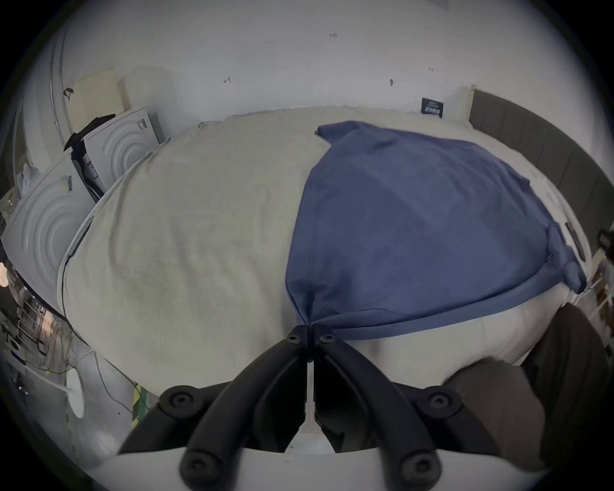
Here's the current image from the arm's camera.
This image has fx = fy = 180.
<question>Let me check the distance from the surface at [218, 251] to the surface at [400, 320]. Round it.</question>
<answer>~0.19 metres</answer>
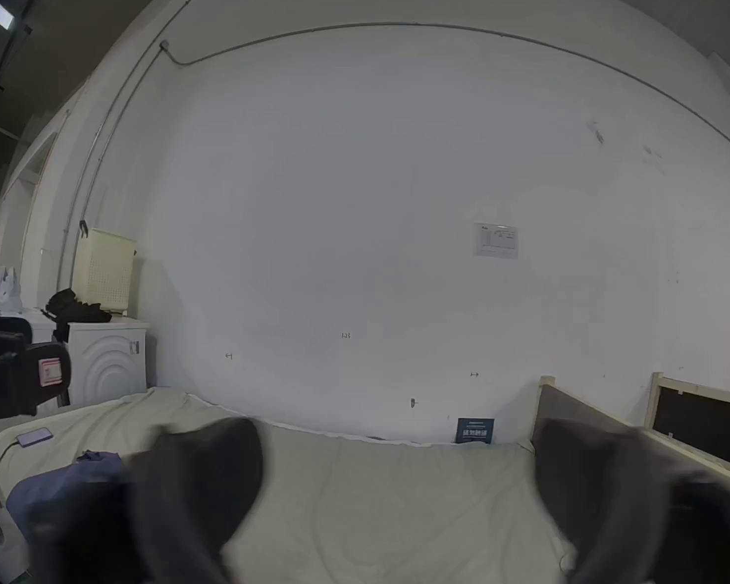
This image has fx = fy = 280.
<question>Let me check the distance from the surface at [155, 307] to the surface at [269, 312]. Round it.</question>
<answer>~0.90 metres</answer>
